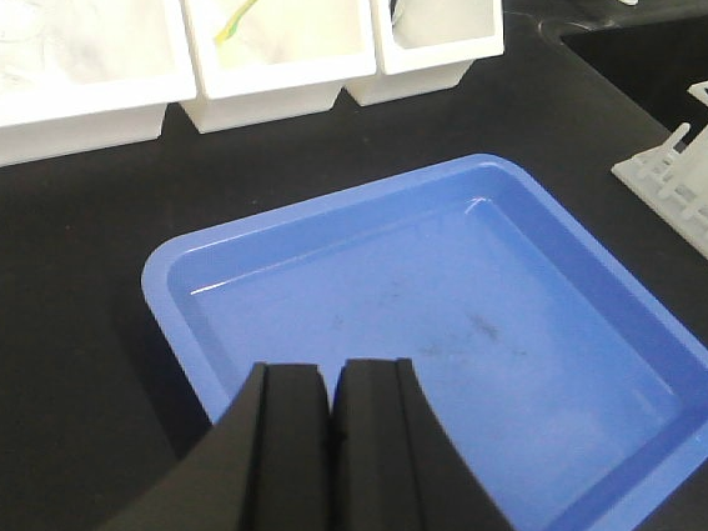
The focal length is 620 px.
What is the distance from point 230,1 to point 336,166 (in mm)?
163

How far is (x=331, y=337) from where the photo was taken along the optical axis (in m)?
0.387

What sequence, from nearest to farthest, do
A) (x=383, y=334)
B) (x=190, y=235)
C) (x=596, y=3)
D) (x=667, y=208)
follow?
(x=190, y=235)
(x=383, y=334)
(x=667, y=208)
(x=596, y=3)

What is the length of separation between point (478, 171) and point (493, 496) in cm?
25.5

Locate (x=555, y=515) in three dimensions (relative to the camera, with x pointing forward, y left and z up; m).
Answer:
(0.357, -0.112, -0.140)

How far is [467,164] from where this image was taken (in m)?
0.498

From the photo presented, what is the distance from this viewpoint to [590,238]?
485 mm

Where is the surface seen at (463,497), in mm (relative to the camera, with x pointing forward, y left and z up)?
(72, -13, -27)

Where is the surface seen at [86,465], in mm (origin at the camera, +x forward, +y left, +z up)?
(301, 130, -97)

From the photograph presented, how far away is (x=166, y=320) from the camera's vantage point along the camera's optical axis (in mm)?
327

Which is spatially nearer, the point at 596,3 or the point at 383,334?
the point at 383,334

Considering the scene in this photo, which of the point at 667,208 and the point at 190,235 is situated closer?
the point at 190,235

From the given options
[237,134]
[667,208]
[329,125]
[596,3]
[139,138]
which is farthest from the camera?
[596,3]

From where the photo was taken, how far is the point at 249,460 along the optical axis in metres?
0.075

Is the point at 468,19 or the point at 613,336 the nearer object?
the point at 613,336

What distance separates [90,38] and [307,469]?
0.456 metres

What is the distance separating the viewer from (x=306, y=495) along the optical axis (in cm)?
7.6

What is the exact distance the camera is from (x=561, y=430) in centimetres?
39.5

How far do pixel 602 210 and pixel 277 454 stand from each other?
54.8 cm

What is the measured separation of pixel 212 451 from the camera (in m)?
0.078

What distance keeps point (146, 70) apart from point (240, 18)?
13.2 centimetres

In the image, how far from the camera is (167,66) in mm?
402
